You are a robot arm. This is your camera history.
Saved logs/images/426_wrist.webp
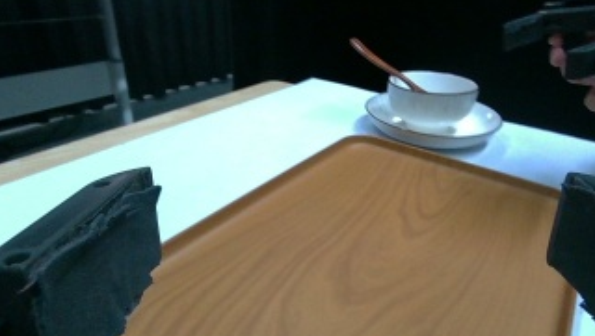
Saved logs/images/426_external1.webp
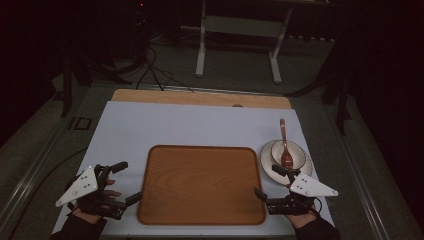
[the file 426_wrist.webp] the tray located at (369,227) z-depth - 348 millimeters
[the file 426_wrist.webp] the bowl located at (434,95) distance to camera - 479 millimeters
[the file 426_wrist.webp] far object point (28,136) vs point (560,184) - point (28,136)
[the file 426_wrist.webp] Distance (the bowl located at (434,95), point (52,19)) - 1992 millimeters
